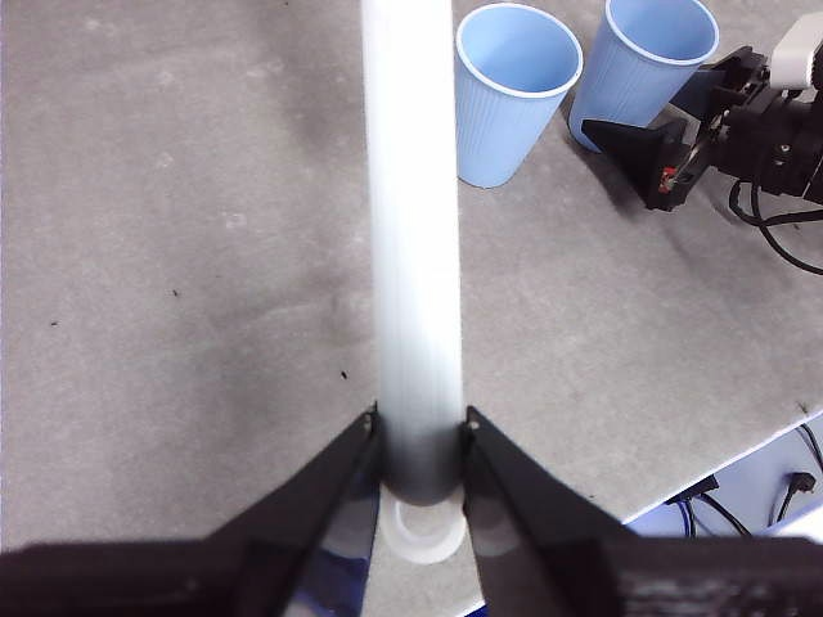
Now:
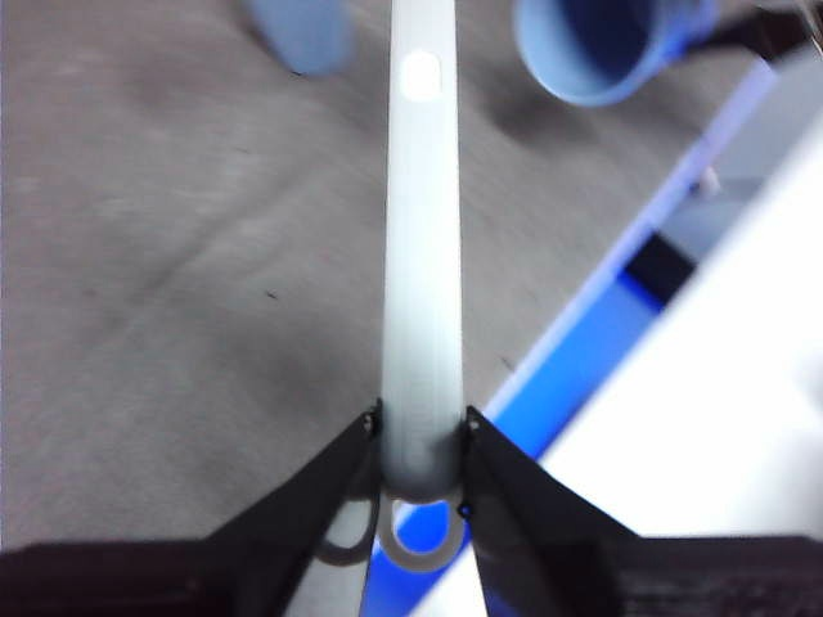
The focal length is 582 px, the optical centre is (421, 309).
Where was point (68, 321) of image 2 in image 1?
[145, 312]
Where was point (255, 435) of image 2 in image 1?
hidden
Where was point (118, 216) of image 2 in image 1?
[237, 232]
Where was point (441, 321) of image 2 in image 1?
moved
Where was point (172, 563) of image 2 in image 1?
on the gripper
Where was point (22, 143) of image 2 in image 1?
[179, 120]
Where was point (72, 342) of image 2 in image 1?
[139, 335]
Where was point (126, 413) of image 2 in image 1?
[158, 431]
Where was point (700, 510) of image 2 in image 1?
out of view
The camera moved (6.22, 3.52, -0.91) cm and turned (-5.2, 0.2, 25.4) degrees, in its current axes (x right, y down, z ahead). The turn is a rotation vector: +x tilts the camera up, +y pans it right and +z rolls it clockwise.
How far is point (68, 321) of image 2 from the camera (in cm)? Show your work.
In image 1: (145, 312)
Lens distortion: small
Without the rotation = (145, 312) rotated by (5.2, -0.2, -25.4) degrees = (161, 379)
Parallax in x = 161 - 68 = 93 px
Pixels from centre = 161 - 421 = -260 px
Depth = (focal length · move right - pixels from centre · move ahead) / parallax = (582 · 6.22 - (-260) · (-0.91)) / 93 = (3620.04 - 236.6) / 93 = 3383.44 / 93 = 36.4 cm
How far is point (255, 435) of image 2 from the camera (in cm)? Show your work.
In image 1: hidden, so can't triangulate
Estimated depth ≈ 34.1 cm
